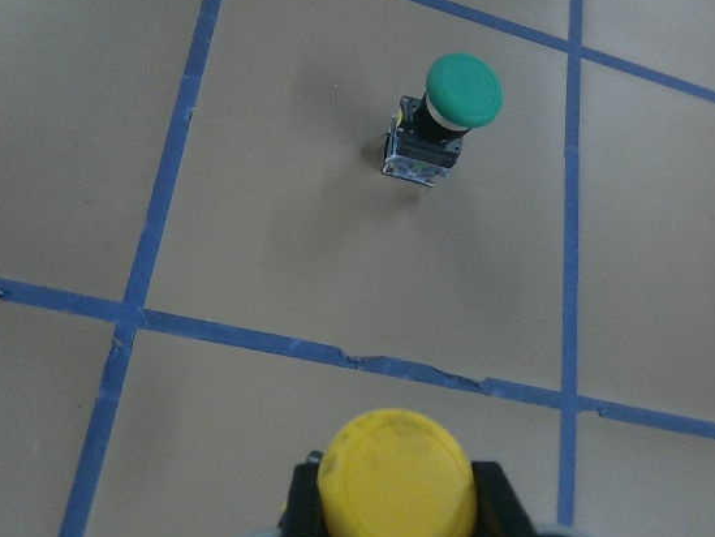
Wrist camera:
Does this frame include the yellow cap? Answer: yep
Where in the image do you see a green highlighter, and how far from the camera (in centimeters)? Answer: no green highlighter in this image
